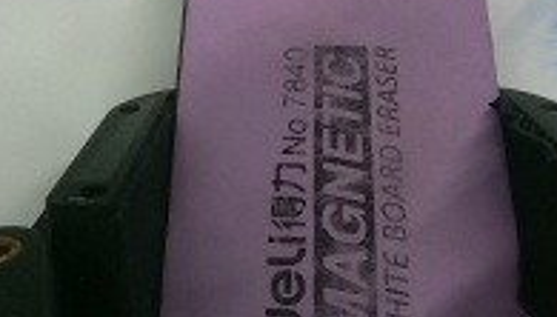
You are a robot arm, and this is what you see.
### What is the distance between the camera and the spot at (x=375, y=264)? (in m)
0.081 m

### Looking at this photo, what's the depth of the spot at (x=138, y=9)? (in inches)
5.4 in

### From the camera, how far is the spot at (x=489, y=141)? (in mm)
87 mm

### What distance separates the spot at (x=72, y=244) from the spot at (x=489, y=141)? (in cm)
5.7 cm

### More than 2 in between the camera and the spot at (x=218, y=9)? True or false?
True

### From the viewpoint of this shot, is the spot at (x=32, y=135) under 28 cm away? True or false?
True

